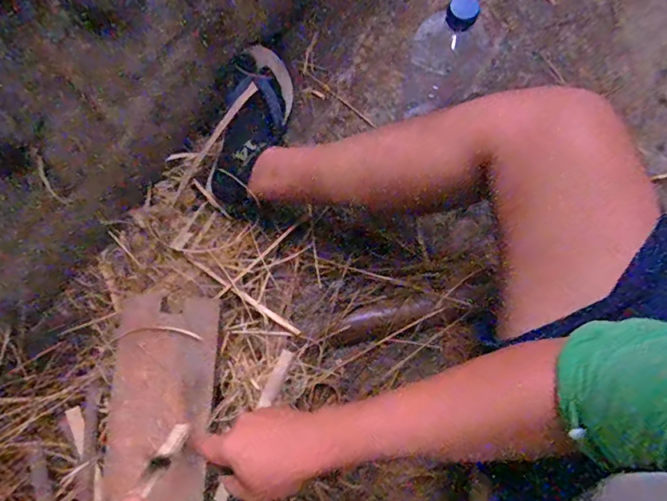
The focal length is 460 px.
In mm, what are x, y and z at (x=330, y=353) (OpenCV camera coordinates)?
(-4, 158, 702)

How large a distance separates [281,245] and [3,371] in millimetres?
438

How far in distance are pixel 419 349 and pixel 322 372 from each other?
0.510ft

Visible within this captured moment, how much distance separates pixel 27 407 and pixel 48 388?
3.4 centimetres

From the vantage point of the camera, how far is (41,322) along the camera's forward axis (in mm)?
689

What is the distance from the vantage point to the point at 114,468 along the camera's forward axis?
656 mm

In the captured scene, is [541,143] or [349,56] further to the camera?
[349,56]

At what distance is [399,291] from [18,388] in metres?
0.577

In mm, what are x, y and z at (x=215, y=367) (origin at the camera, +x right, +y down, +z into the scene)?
(-163, 162, 632)

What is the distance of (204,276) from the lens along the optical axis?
732 millimetres

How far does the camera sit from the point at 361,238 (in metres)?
0.737

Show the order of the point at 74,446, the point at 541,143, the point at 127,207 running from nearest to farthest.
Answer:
the point at 541,143, the point at 74,446, the point at 127,207

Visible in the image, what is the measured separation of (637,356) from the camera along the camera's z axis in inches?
12.09

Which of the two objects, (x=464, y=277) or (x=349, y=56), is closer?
(x=464, y=277)

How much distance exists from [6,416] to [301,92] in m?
0.666

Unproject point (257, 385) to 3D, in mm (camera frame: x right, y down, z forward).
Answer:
(-114, 202, 684)

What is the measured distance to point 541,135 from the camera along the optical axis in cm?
57.9

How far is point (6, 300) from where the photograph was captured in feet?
2.187

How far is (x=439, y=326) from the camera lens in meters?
0.719

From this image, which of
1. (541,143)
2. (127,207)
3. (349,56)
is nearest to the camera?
(541,143)

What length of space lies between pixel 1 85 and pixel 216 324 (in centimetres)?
41.4

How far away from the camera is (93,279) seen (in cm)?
72.9

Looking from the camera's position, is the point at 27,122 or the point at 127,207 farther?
the point at 127,207
